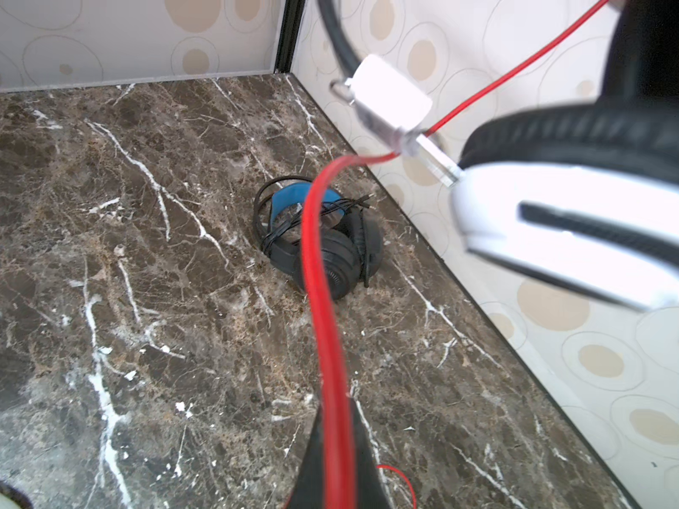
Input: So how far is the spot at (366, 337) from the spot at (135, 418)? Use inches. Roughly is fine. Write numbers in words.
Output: Twelve inches.
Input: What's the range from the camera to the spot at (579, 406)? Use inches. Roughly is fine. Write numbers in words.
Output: Twenty-one inches.
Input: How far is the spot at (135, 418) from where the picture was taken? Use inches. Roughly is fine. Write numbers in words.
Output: Twelve inches.
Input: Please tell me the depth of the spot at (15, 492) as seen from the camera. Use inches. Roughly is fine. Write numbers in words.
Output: Ten inches.
